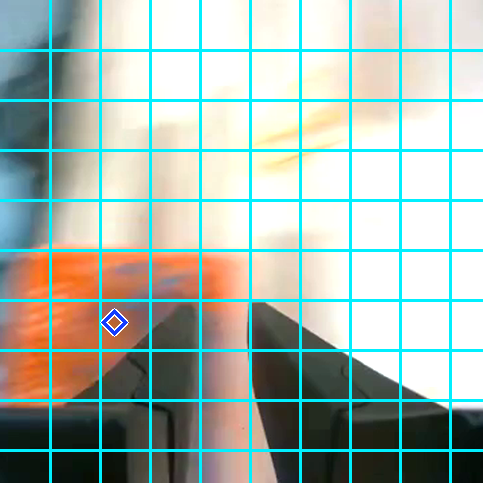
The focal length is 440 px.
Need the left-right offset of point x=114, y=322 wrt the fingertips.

left by 5.1 centimeters

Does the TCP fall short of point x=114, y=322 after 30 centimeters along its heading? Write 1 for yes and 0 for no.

0

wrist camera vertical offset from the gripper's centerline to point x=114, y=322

down by 8.1 centimeters

